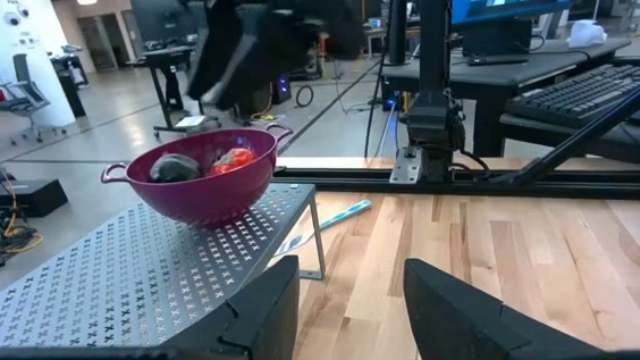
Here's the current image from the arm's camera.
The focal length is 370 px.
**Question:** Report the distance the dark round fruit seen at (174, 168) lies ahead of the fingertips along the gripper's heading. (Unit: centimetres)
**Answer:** 25.0 cm

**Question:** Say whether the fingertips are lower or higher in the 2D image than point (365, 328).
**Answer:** higher

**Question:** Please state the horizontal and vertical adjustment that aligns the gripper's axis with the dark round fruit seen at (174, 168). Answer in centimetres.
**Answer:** left 15.1 cm and down 3.0 cm

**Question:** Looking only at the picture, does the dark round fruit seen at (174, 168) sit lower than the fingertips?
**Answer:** no

